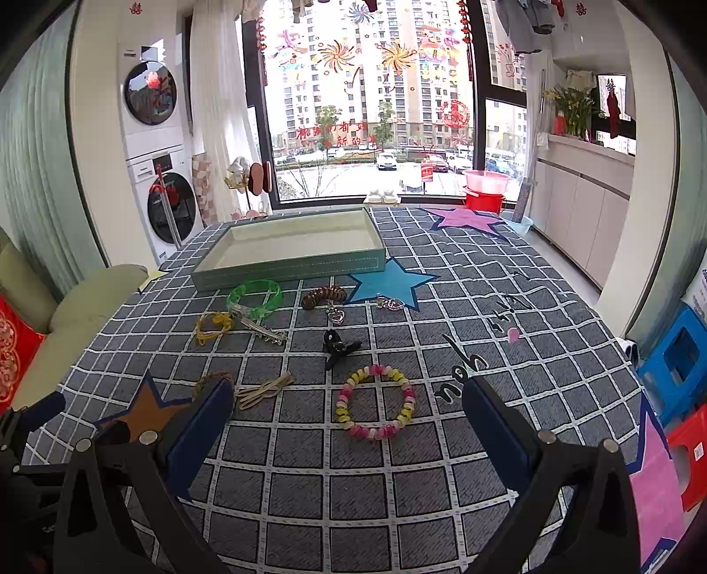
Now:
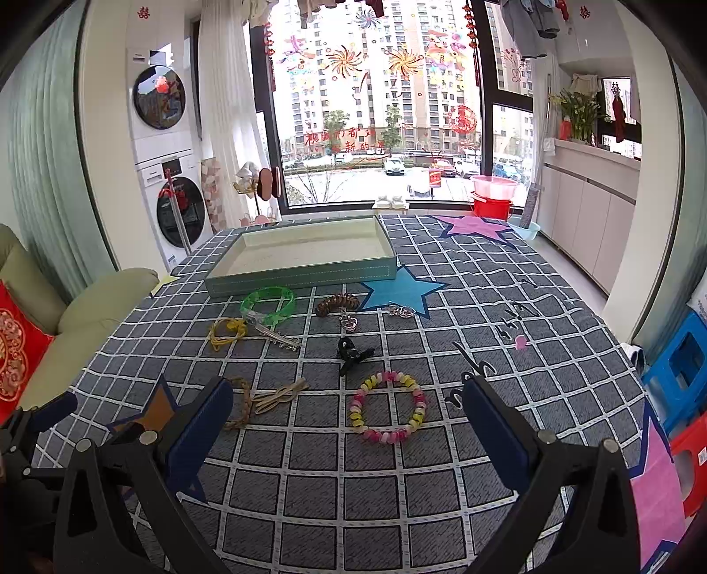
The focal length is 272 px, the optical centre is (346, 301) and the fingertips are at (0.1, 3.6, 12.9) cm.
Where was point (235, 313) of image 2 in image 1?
[221, 307]
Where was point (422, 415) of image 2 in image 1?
[410, 411]
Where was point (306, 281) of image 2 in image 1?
[293, 273]
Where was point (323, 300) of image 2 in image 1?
[310, 293]
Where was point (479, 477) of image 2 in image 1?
[471, 474]
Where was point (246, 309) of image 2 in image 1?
[232, 302]
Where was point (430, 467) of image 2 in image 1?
[420, 464]
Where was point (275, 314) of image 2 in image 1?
[261, 307]
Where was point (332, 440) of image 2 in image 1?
[317, 437]
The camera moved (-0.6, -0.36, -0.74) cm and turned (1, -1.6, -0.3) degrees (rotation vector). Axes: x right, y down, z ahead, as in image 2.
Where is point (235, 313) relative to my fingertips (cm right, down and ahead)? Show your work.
Same point in image 1: (221, 307)
Lens distortion: small
Corrected for the turn = (221, 307) rotated by (-1, 1.6, 0.3) degrees = (230, 311)
Disparity in x = 230 - 235 = -5 px, too small to triangulate
Estimated depth ≈ 35.1 cm
Right of the camera ≈ -15.2 cm
Down from the camera ≈ 1.6 cm
From the fingertips = (right, down, depth) - fingertips = (-15.2, 1.6, 35.1) - (0.1, 3.6, 12.9) = (-15.3, -2.0, 22.2) cm
Between the fingers? no
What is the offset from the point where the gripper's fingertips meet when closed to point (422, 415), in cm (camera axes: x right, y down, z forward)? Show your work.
Same point in image 1: (410, 411)
Lens distortion: small
Corrected for the turn = (410, 411) rotated by (-1, 1.6, 0.3) degrees = (418, 418)
Disparity in x = 418 - 422 = -4 px, too small to triangulate
Estimated depth ≈ 19.9 cm
Right of the camera ≈ 6.1 cm
Down from the camera ≈ 9.2 cm
From the fingertips = (right, down, depth) - fingertips = (6.1, 9.2, 19.9) - (0.1, 3.6, 12.9) = (6.0, 5.6, 7.0) cm
Between the fingers? no
